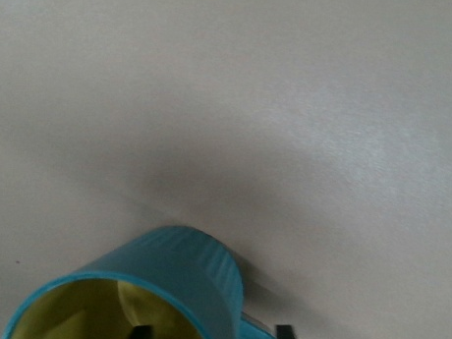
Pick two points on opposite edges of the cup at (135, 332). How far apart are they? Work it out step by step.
Physical span ~ 11.8 cm
Edges: (4, 332), (267, 332)
Apparent span = 267 - 4 = 263 px
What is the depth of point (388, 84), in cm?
19.2
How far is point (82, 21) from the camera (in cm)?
20.3
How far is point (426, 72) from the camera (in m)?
0.190
